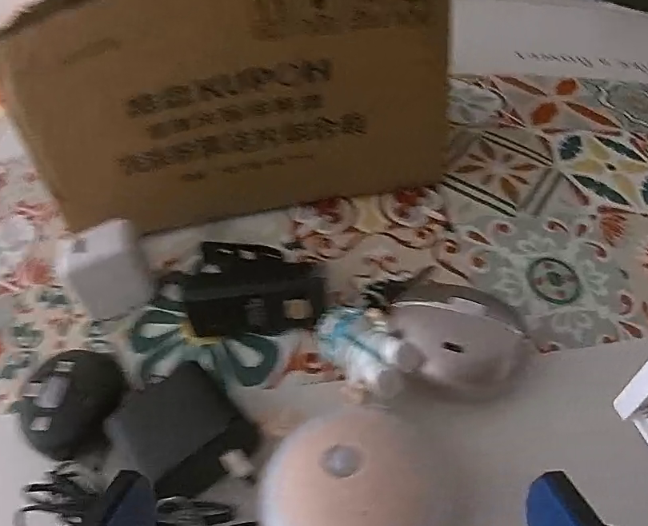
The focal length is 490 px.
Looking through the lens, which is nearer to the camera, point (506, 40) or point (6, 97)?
point (6, 97)

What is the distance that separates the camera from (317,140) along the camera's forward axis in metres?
0.259

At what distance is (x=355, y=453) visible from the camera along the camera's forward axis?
161 mm

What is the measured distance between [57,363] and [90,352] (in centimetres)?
1.8

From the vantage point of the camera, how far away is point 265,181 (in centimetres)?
27.2

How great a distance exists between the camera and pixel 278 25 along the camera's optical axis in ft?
0.682

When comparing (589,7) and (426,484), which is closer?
(426,484)

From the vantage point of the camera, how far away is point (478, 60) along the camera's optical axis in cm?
44.1

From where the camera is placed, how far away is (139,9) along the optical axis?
187 millimetres

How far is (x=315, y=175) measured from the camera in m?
0.275

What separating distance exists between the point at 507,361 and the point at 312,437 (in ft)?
0.280

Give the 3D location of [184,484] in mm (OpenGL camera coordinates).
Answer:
(-55, -84, -170)

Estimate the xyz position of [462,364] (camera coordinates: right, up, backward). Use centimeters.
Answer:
(5.5, -4.0, -18.9)

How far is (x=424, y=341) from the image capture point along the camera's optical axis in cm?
19.7

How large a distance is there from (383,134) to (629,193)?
180 millimetres

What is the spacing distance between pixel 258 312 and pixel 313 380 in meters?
0.041

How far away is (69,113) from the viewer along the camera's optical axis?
0.217 meters

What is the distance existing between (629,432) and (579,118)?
276 millimetres

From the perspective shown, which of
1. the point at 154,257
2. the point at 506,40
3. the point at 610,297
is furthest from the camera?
the point at 506,40

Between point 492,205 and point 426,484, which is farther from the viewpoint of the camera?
point 492,205

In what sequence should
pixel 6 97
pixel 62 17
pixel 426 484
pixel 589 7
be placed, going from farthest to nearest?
pixel 589 7 → pixel 6 97 → pixel 62 17 → pixel 426 484

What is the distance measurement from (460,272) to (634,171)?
0.183 metres

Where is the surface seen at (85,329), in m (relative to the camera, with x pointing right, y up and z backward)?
(-0.137, -0.034, -0.256)
